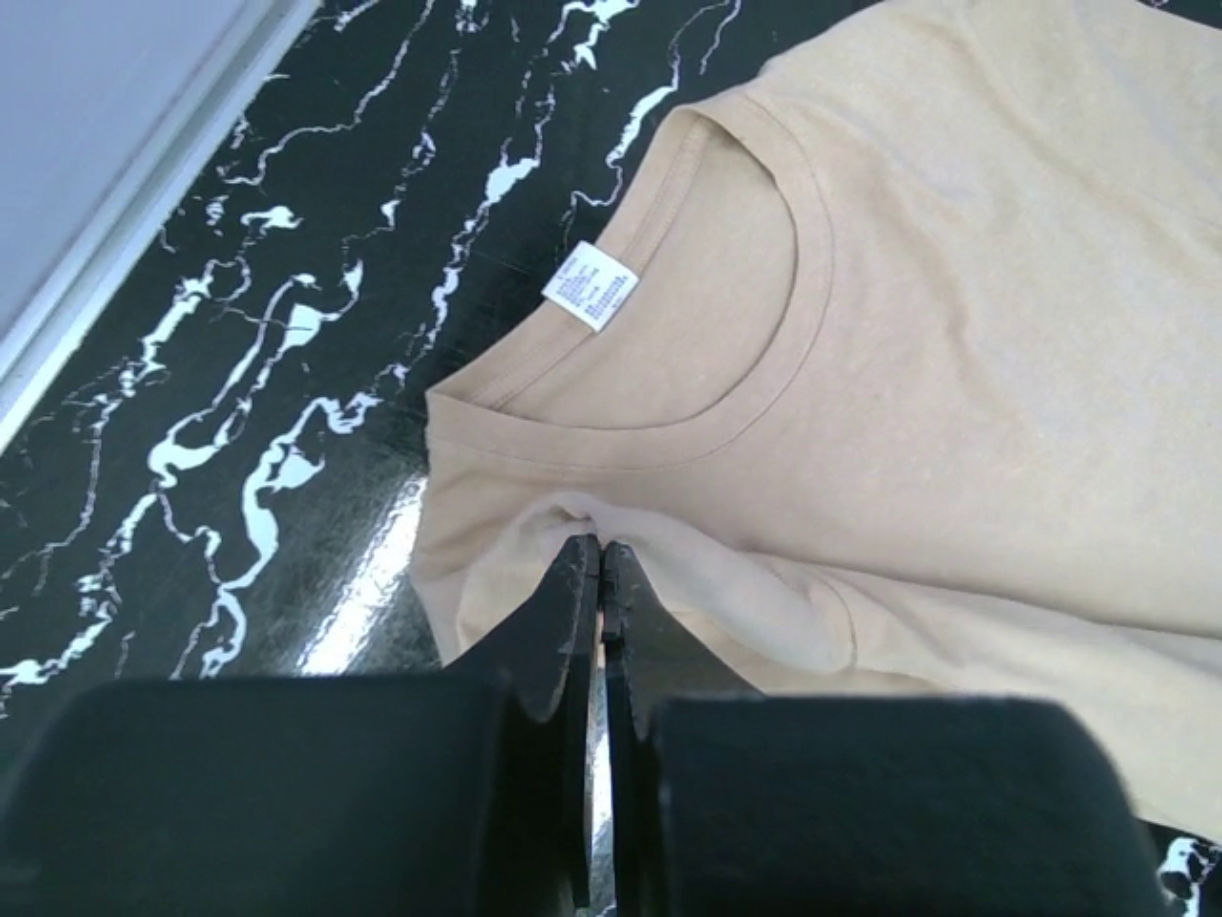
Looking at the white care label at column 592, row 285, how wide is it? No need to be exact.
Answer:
Approximately 3 centimeters
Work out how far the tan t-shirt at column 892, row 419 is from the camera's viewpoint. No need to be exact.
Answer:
Approximately 34 centimeters
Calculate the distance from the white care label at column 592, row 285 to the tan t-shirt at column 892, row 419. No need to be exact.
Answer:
Approximately 15 centimeters
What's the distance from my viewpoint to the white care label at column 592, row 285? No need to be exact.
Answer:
Approximately 32 centimeters
